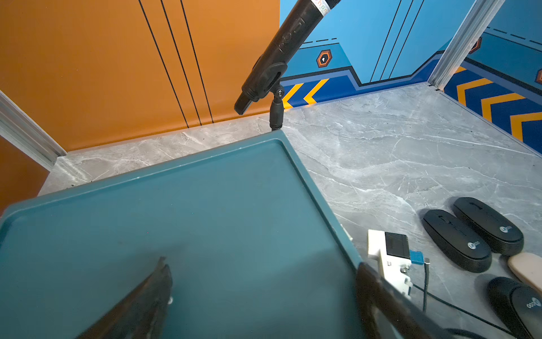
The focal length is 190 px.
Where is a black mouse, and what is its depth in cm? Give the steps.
Position in the image: (463, 246)
Opposite edges: (446, 254), (468, 226)
Apparent span = √((468 - 446)² + (254 - 226)²) = 36 px
Physical span ≈ 5.8 cm
Depth = focal length · physical span / apparent span = 190 · 5.8 / 36 = 30.6 cm
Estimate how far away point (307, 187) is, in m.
0.13
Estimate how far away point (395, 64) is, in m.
0.61
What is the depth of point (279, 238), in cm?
11.3
